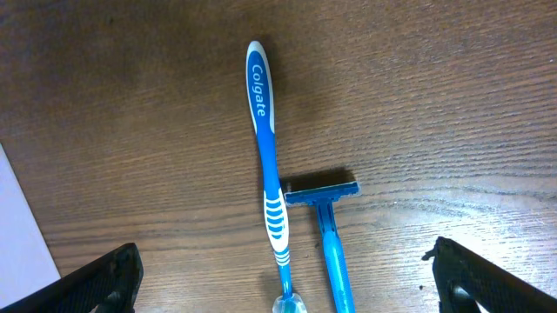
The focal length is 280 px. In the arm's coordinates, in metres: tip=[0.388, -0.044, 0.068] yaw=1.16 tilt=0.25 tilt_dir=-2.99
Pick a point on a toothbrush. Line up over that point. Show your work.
Toothbrush: at (265, 130)
Where the gripper would land: (292, 192)
Offset right in the picture ≈ -0.015 m
Offset up in the picture ≈ 0.035 m
Picture right, in the arm's axes = (cos(yaw), sin(yaw)) = (cos(1.16), sin(1.16)) = (0.399, 0.917)
Picture up, in the arm's axes = (-sin(yaw), cos(yaw)) = (-0.917, 0.399)
Move = offset right × picture right + offset up × picture up = -0.015 × (0.399, 0.917) + 0.035 × (-0.917, 0.399) = (-0.038, 0.000) m
New position = tip + move = (0.388, -0.044) + (-0.038, 0.000) = (0.350, -0.044) m
Length of the move = √((-0.038)² + 0.000²) = 0.038 m
Lined up already (within 0.02 m)? 0.038 ≥ 0.02, so no
